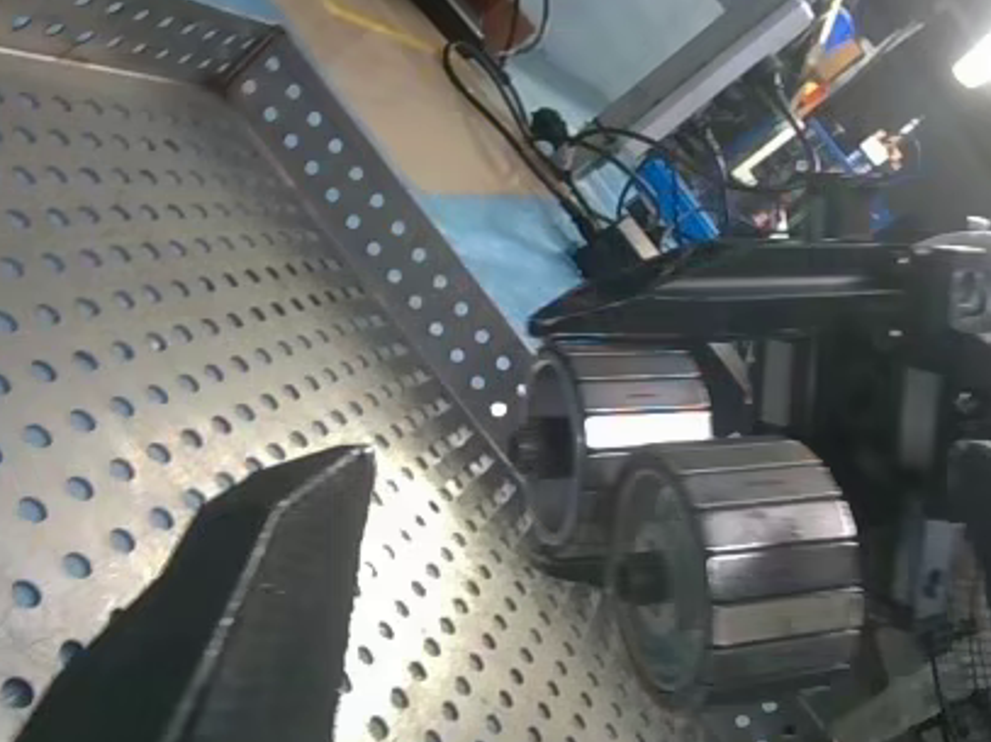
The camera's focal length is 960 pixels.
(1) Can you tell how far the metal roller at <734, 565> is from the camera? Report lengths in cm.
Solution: 11.6 centimetres.
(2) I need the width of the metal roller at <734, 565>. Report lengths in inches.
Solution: Around 1.3 inches across.
